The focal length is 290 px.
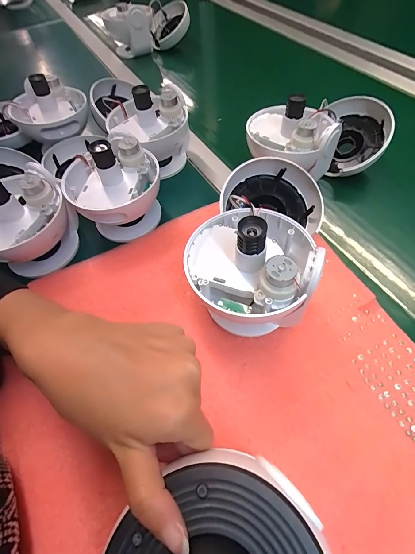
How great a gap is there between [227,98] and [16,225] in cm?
115.5

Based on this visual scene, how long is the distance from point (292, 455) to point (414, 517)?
0.091m

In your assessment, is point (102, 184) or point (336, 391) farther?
point (102, 184)

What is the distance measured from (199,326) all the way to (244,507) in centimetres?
18.3

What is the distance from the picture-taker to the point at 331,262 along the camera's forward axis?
1.120 ft

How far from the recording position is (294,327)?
29.9 cm

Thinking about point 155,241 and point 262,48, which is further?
point 262,48

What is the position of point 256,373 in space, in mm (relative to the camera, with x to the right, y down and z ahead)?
(48, 93, 280)

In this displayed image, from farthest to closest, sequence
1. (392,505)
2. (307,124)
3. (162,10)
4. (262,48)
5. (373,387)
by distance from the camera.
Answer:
1. (262,48)
2. (162,10)
3. (307,124)
4. (373,387)
5. (392,505)

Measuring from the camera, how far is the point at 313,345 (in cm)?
29.1

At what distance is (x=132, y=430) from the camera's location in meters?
0.145

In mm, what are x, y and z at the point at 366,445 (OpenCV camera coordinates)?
(133, 141, 245)

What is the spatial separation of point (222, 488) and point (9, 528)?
16.0 cm

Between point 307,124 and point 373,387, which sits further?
point 307,124

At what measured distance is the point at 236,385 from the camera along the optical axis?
0.907ft

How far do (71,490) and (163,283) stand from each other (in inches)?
8.14

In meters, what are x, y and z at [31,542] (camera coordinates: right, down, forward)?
(-0.133, 0.200, 0.221)

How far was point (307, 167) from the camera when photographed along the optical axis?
37.5 cm

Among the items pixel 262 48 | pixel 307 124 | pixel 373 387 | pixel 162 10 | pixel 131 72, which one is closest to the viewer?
pixel 373 387

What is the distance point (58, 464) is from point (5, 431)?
62 mm

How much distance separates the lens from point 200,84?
1090 mm

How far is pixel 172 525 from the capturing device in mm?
130

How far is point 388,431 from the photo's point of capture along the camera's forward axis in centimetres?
24.9
